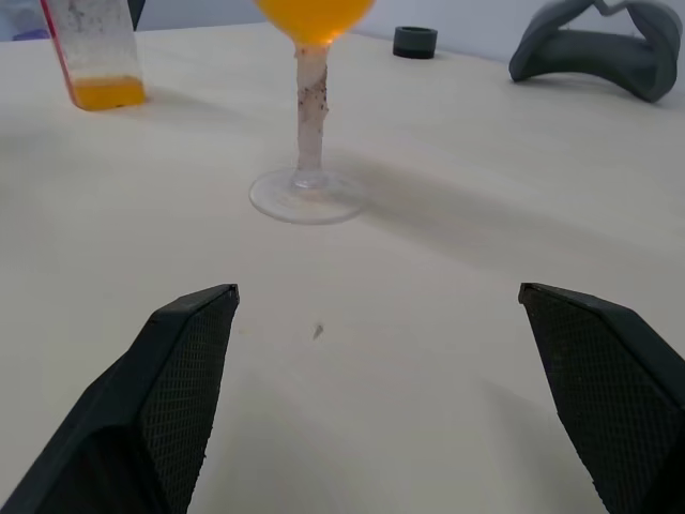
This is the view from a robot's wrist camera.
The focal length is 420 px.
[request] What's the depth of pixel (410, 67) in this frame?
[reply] 57.2 centimeters
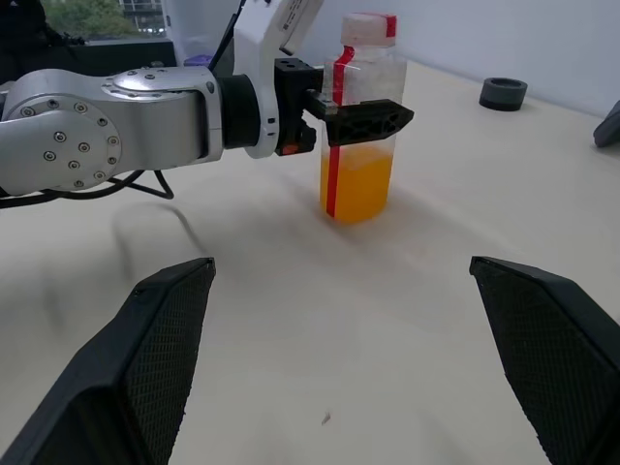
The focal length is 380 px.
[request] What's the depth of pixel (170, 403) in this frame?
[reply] 7.1 centimeters
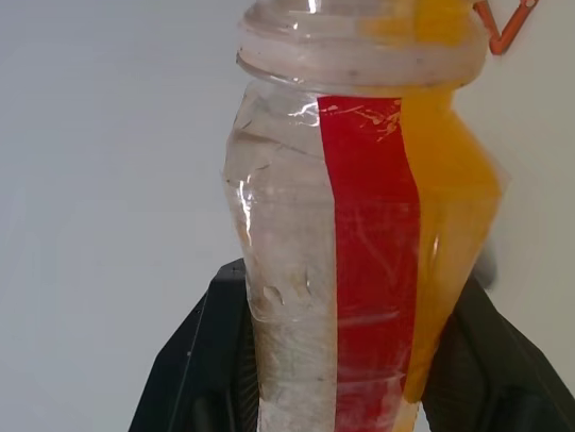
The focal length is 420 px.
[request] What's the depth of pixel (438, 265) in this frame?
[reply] 6.3 centimeters
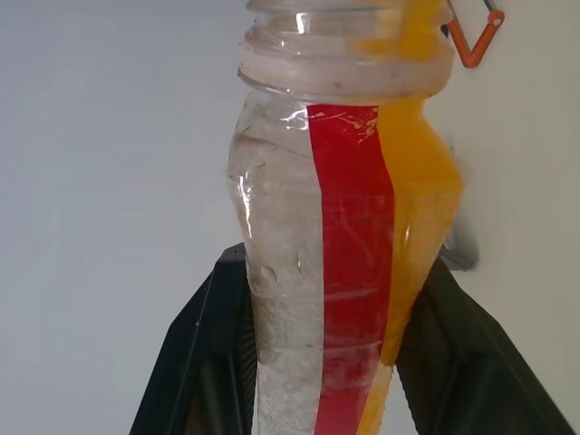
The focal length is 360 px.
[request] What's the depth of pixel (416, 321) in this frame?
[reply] 6.8 centimeters
